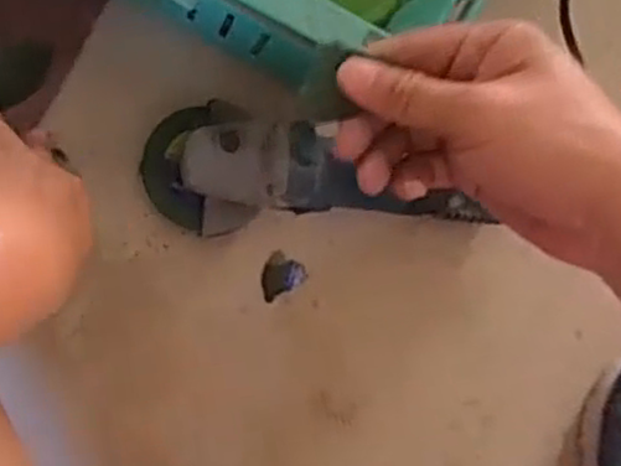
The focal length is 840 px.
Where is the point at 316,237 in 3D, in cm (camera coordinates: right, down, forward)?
(0.0, 0.3, 74.6)

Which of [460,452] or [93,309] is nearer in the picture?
[93,309]

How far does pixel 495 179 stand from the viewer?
400 millimetres

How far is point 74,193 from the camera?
43.1cm

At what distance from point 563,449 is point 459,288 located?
155 millimetres

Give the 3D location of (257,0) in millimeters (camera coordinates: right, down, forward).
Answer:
(-34, -142, 518)

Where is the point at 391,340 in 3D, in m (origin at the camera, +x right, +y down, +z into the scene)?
(0.058, 0.088, 0.764)

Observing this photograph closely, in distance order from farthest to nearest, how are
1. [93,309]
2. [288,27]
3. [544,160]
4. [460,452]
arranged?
[460,452], [93,309], [288,27], [544,160]

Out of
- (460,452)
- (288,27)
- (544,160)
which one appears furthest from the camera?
(460,452)

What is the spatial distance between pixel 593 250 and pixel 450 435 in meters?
0.42

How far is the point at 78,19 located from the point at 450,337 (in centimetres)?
42.0

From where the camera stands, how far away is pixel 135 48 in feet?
2.40

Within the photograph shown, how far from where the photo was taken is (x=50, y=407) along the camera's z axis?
2.203 feet

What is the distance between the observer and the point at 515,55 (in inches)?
15.81

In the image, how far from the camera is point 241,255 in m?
0.74

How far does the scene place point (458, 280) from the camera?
76.6 centimetres

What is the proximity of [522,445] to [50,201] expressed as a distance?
0.52m

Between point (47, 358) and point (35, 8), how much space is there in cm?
31.2

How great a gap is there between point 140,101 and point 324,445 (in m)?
0.33

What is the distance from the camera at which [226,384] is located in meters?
0.73

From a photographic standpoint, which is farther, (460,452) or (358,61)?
(460,452)

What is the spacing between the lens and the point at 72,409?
0.68 metres

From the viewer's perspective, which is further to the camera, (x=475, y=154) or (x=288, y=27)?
(x=288, y=27)
